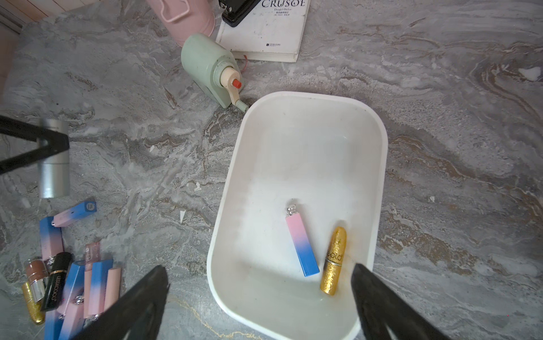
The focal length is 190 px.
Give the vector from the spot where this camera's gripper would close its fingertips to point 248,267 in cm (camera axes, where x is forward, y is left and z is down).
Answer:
(17.1, 1.9, 7.9)

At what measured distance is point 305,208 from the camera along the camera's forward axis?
26.7 cm

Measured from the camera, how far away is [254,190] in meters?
0.29

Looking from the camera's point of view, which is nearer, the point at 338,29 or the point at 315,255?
the point at 315,255

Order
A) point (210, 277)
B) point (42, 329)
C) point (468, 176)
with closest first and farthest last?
point (210, 277) → point (468, 176) → point (42, 329)

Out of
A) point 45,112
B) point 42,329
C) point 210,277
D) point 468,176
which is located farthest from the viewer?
point 45,112

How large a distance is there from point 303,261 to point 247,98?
0.817ft

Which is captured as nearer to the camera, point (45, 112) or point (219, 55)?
point (219, 55)

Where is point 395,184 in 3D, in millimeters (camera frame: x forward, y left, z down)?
(251, -176, 21)

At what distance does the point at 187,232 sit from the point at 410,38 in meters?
0.44

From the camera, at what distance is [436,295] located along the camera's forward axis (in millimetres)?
219

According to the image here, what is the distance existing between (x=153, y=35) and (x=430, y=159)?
0.55 metres

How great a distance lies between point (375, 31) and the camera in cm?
29.9

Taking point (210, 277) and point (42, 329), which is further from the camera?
point (42, 329)

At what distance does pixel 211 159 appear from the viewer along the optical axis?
12.52 inches

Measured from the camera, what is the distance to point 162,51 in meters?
0.40

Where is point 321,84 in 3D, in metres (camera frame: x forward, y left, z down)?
(0.301, -0.095, -0.123)

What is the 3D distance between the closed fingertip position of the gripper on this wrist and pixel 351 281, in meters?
0.04

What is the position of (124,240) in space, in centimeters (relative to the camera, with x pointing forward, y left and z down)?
(32.5, 23.4, 11.5)

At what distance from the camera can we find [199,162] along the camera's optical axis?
0.32 meters

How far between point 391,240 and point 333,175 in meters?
0.10

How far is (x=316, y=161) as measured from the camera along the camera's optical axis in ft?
0.91

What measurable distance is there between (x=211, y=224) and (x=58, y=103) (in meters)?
0.47

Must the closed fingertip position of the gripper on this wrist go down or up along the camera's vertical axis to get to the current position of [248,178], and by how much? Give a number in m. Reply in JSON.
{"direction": "up", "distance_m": 0.036}

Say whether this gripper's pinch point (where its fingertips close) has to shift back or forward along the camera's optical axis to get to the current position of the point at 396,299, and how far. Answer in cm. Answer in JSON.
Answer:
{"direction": "back", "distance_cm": 2.6}

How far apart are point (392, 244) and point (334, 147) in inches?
5.34

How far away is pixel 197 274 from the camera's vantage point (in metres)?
0.28
